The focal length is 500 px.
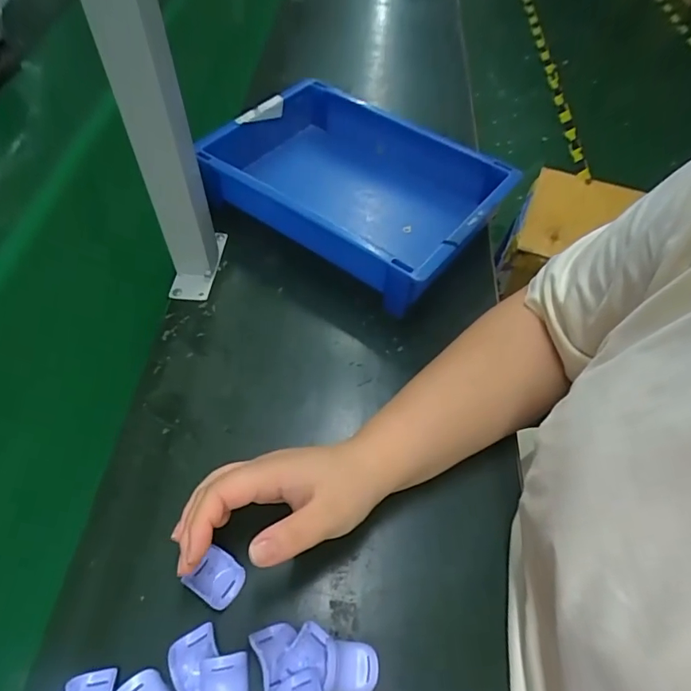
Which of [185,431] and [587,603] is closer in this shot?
[587,603]

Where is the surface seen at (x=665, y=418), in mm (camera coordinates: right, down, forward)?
(153, 35, 236)

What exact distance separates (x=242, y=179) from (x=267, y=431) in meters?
0.263

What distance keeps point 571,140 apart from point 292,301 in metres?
2.129

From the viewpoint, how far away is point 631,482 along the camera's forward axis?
0.236 meters

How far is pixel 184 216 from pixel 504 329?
1.023 ft

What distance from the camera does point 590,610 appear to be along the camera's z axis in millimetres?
239

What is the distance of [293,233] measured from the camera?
52.7 cm

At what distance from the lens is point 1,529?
1.696ft

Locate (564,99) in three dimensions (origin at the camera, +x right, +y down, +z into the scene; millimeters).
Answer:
(1033, -1157, 2334)

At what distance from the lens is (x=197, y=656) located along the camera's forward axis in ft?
1.054

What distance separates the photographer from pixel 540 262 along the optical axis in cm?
96.5

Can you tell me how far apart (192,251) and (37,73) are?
70.3cm

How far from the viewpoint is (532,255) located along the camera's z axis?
95.9 centimetres

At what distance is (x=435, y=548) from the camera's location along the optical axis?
0.367 m

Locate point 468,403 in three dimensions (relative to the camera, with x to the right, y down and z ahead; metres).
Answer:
(0.091, 0.043, 0.366)

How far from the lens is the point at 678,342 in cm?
25.2

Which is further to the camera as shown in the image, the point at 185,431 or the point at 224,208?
the point at 224,208

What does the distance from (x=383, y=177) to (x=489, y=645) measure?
484 millimetres

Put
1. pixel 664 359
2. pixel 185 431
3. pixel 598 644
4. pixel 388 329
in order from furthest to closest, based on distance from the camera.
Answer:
pixel 388 329 > pixel 185 431 > pixel 664 359 > pixel 598 644

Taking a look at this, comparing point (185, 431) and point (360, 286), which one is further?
point (360, 286)

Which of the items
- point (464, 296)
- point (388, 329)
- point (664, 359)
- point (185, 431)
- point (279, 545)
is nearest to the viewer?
point (664, 359)

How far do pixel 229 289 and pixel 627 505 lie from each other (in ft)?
1.315
